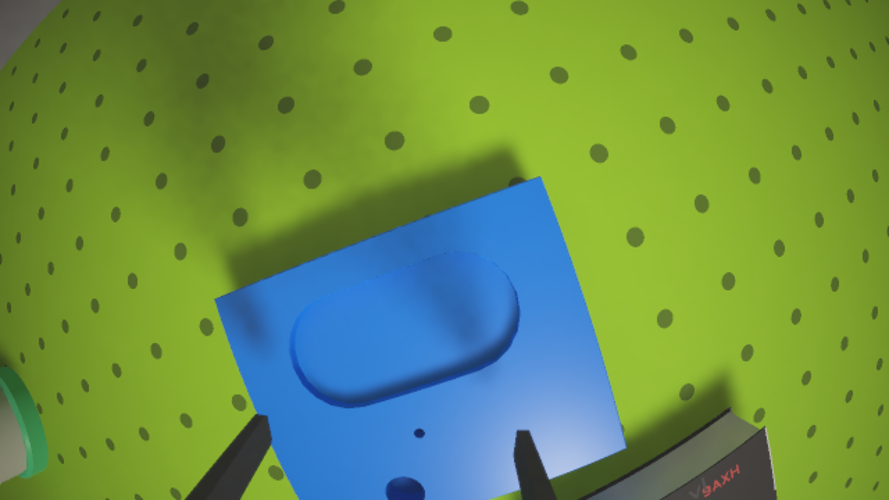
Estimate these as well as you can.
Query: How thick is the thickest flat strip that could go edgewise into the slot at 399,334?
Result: 44mm
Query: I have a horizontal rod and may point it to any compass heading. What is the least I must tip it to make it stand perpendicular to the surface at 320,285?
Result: 90°
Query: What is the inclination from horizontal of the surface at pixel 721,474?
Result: 0°
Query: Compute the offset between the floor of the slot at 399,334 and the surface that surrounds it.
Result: 6mm
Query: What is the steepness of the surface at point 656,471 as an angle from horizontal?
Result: 89°
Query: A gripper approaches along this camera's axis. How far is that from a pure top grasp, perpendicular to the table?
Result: 3°
